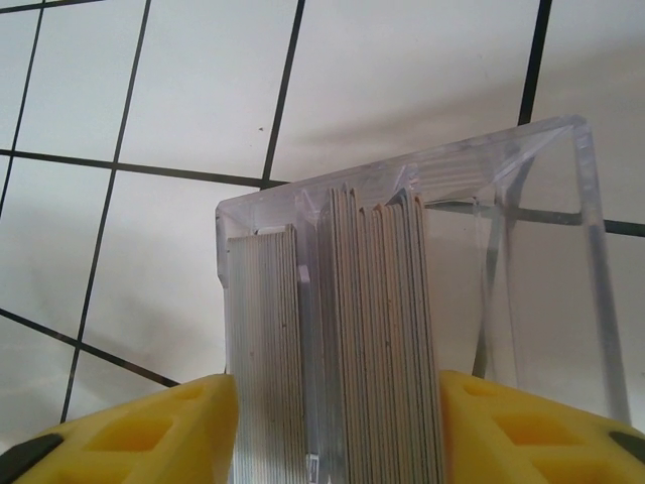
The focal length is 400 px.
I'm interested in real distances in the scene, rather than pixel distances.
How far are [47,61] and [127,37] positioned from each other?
73 millimetres

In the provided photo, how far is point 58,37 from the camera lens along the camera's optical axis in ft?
0.83

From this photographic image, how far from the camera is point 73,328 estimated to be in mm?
220

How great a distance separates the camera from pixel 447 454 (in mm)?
77

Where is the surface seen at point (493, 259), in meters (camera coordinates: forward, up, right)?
(0.136, -0.005, 0.059)

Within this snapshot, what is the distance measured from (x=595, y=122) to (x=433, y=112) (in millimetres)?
52

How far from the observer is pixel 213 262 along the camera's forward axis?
185mm

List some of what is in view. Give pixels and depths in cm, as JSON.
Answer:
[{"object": "credit cards", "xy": [373, 332], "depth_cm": 8.3}]

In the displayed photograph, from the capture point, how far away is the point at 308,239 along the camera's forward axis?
9.3 centimetres

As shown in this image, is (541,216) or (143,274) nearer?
(541,216)

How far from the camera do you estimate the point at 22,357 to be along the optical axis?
236 millimetres

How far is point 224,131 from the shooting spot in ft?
0.62

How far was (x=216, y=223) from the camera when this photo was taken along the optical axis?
7.22 inches

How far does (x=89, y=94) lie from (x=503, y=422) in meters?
0.27

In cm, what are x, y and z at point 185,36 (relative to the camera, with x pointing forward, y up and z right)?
(20.6, 10.9, -7.1)

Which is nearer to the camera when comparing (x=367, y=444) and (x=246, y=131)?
(x=367, y=444)
